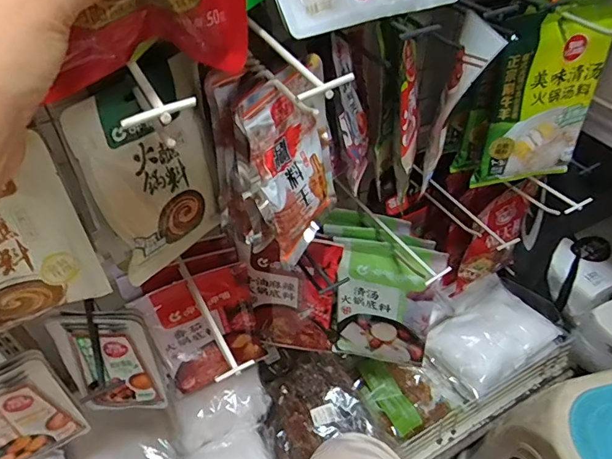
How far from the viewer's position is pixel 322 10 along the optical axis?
13.92 inches

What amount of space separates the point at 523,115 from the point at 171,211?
0.442 metres

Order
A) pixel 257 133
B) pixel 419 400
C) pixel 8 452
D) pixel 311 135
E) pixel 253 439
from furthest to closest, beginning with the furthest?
pixel 419 400 → pixel 253 439 → pixel 8 452 → pixel 311 135 → pixel 257 133

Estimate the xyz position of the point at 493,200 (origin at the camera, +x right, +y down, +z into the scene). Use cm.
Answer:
(31.1, -4.9, 74.3)

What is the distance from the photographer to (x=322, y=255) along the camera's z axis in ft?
2.130

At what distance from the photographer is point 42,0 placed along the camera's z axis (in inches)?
6.84

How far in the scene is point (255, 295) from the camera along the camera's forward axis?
716 millimetres

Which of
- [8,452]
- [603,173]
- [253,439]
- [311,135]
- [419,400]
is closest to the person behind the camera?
[311,135]

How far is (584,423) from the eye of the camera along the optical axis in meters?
0.613

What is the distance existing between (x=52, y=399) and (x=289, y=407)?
35.8cm

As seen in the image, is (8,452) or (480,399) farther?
(480,399)

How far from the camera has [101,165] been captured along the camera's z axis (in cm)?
36.0

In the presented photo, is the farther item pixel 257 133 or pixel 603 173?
pixel 603 173

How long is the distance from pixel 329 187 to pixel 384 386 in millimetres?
456

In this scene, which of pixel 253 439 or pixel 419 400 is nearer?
pixel 253 439

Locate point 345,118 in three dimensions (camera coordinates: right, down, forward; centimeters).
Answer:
(4.2, -11.7, 48.0)

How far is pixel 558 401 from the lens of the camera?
64.6 centimetres

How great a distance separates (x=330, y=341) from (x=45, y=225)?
1.654 feet

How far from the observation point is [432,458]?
0.774 meters

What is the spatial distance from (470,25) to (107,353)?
0.560 metres

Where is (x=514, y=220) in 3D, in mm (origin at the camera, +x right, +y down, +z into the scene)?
(356, -16, 761)

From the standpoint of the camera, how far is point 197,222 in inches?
17.95

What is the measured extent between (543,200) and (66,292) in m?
0.630
